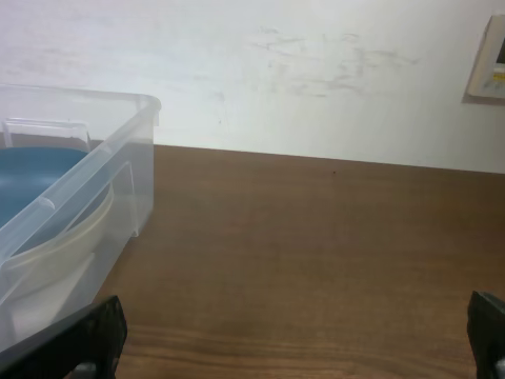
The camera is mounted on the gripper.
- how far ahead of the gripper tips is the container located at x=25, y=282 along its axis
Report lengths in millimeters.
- 77 millimetres
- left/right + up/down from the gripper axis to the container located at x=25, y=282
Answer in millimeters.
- left 147 millimetres; down 55 millimetres
